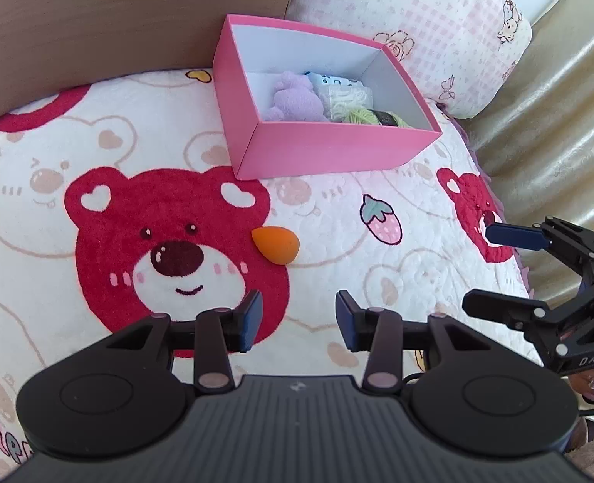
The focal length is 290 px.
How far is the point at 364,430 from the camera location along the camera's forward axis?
0.047 meters

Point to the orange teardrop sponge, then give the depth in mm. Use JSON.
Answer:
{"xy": [276, 245], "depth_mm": 305}

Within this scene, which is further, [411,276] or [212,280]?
[411,276]

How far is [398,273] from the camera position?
375 millimetres

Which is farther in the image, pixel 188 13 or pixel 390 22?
pixel 390 22

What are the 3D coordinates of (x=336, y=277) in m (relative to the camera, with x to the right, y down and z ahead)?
(0.048, 0.043, 0.341)

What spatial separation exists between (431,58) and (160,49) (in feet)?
1.688

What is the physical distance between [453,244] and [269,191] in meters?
0.318

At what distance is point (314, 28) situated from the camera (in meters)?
0.344

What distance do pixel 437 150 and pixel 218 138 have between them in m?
0.428

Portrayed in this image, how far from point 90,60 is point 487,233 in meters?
0.496

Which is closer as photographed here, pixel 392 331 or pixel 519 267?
pixel 392 331

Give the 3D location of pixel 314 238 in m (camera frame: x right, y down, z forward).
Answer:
(0.022, -0.003, 0.350)

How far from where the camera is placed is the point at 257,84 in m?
0.397

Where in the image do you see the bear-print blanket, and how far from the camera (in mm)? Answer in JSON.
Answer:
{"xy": [370, 277], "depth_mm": 357}

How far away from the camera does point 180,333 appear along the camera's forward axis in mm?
89

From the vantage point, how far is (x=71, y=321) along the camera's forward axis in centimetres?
21.1

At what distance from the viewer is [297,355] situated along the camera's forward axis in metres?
0.287

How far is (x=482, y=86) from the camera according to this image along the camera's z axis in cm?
55.1
